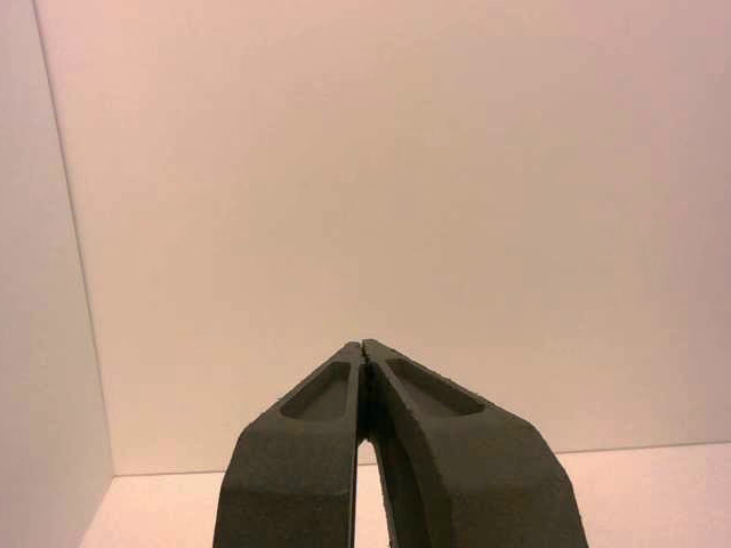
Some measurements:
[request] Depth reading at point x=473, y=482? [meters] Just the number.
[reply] 0.072
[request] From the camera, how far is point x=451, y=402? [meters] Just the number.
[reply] 0.096
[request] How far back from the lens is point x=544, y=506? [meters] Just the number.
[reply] 0.071
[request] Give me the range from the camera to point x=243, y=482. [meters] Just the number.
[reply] 0.069
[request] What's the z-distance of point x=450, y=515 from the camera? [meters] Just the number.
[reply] 0.070
